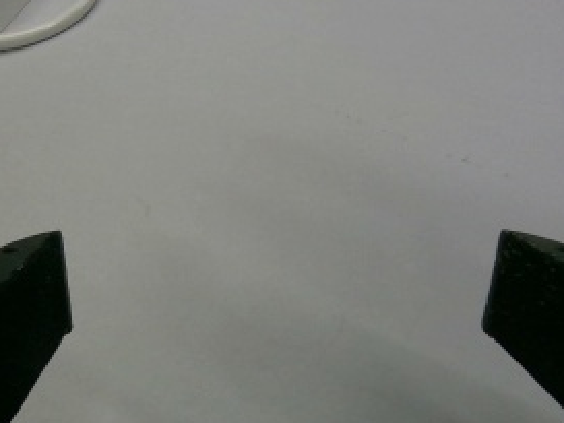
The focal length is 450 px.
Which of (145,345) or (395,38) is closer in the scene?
(145,345)

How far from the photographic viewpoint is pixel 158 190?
161 millimetres

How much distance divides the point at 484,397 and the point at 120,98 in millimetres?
173

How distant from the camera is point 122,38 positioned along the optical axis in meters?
0.22

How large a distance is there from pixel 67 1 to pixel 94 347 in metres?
0.20

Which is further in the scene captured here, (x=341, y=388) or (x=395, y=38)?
(x=395, y=38)

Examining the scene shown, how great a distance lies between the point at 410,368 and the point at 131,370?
0.08 m

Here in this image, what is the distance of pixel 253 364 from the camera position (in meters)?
0.12

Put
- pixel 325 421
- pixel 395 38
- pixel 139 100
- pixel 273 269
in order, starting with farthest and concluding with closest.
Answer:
pixel 395 38
pixel 139 100
pixel 273 269
pixel 325 421

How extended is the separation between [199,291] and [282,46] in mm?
130

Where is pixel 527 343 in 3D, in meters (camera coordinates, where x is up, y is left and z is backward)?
(-0.024, -0.045, -0.086)

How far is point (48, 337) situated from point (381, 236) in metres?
0.10

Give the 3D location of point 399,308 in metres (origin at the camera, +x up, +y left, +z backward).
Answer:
(-0.029, -0.034, -0.136)

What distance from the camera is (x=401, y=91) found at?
19.3 centimetres

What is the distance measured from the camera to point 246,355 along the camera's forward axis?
126 millimetres

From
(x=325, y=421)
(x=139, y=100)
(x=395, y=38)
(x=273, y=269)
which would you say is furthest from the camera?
(x=395, y=38)

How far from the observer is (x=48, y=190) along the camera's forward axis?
0.16m

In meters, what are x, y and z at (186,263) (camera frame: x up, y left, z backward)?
(-0.017, 0.031, -0.143)

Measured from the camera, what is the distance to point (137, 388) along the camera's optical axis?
0.12m

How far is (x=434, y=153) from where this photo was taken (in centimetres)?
17.2

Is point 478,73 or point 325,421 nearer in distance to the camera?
point 325,421

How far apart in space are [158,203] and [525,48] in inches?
6.84

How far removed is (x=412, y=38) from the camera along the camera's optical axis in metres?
0.21
